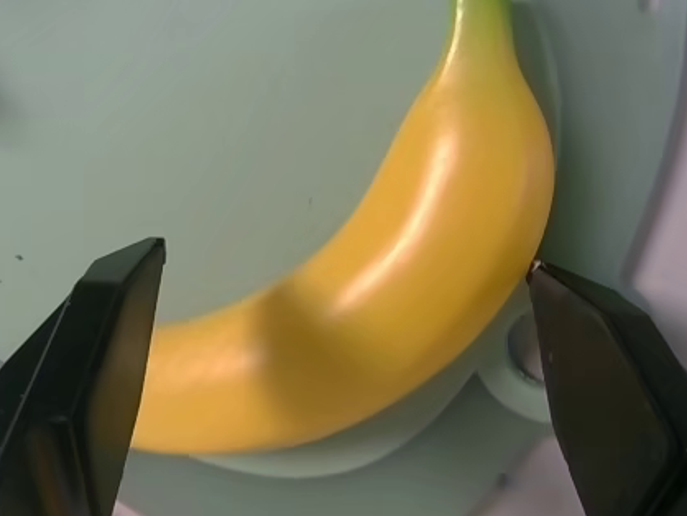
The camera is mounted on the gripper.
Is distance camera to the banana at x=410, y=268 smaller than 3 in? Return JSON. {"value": false}
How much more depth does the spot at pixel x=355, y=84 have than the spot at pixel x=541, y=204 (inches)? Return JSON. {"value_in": 0.9}
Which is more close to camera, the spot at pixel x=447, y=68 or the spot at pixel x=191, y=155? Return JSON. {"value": "spot at pixel x=447, y=68"}
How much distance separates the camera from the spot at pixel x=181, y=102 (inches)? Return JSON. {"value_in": 7.1}
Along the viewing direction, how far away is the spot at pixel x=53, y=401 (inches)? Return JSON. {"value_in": 3.1}
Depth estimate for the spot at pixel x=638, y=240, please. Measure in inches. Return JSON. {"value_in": 5.9}
